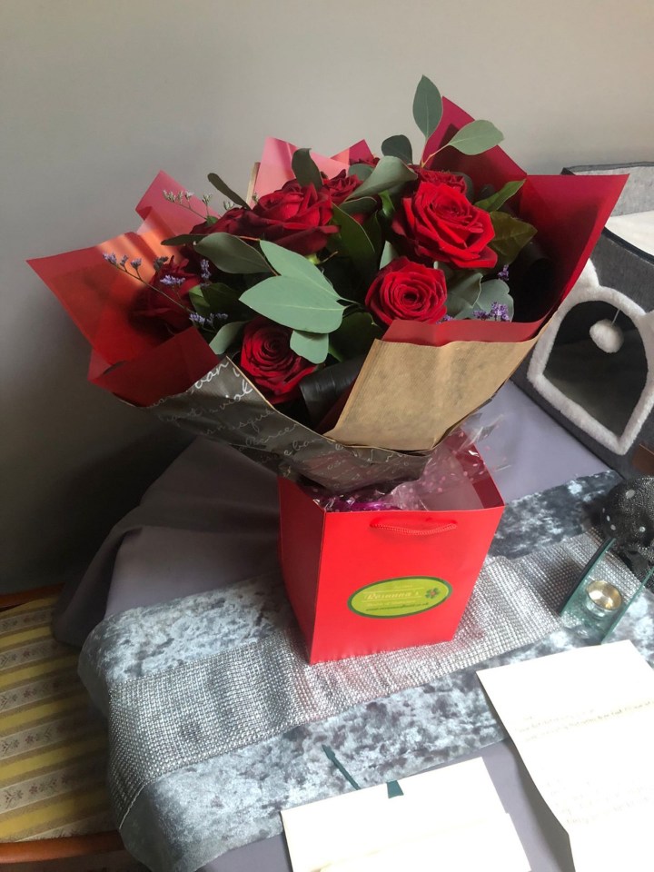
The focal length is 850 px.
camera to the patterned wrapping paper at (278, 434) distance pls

~24.6 inches

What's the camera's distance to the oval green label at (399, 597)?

~30.4 inches

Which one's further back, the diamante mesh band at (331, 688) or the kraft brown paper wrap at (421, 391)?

The diamante mesh band

